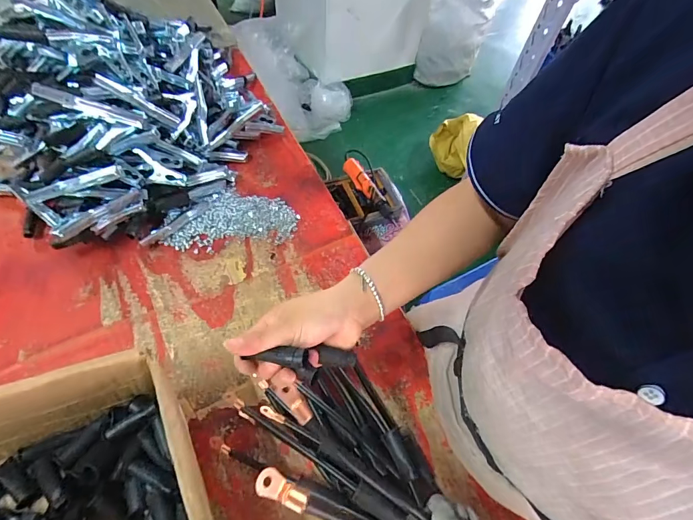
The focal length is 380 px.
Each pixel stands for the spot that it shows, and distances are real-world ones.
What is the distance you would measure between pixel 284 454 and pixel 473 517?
0.264 m

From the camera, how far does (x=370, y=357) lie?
0.587 m

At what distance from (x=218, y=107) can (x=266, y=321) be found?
1.947 feet

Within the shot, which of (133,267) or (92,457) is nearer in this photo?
(92,457)

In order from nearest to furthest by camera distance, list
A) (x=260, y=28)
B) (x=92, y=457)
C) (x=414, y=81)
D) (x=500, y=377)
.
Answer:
1. (x=500, y=377)
2. (x=92, y=457)
3. (x=260, y=28)
4. (x=414, y=81)

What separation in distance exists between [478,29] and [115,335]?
102.68 inches

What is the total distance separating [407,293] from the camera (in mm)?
385

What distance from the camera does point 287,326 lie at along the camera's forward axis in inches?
13.08

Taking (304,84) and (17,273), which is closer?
(17,273)

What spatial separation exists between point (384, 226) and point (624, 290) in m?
0.946

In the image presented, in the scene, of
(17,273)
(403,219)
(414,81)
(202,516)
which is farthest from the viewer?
(414,81)

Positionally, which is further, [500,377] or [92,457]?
[92,457]

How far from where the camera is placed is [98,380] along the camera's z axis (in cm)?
40.2

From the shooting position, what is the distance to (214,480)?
0.491 metres

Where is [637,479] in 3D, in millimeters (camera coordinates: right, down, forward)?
(145, 109, 188)

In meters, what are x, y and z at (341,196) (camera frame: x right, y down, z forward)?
(-0.017, -0.192, 1.135)

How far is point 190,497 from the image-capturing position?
1.125ft

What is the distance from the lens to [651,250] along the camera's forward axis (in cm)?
19.5

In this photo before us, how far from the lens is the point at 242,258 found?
67.6 cm

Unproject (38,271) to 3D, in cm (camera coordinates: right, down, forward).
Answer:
(-52.2, 2.0, 63.7)

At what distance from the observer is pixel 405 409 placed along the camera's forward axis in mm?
555

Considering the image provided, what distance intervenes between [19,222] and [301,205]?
0.506m

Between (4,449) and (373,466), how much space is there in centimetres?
42.4
